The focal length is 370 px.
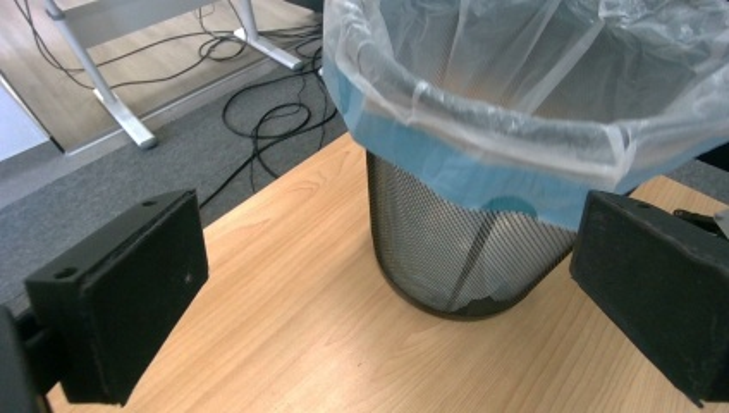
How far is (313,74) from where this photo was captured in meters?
1.75

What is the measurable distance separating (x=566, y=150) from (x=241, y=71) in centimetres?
183.7

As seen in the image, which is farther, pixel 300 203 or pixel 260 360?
pixel 300 203

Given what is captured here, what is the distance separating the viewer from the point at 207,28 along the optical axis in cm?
201.8

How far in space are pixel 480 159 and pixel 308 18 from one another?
2.20 m

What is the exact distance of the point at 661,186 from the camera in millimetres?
493

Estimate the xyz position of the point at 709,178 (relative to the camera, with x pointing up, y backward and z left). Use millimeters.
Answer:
(86, -1110, -1032)

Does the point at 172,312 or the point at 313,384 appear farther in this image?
the point at 313,384

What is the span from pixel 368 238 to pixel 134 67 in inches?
74.47

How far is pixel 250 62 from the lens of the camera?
1.80 metres

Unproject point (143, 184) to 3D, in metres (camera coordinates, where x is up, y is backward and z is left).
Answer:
(0.079, -1.336, 0.796)

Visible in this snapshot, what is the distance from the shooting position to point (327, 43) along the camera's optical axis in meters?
0.23

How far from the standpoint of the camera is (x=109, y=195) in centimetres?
130.8

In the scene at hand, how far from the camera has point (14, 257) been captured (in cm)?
115.8

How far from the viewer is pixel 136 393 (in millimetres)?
346

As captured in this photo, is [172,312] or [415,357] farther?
[415,357]

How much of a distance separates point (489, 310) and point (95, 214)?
1.37m

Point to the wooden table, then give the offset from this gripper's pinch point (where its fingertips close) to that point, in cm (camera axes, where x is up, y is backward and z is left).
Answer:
(293, 343), offset (-13.4, -26.1, 8.1)
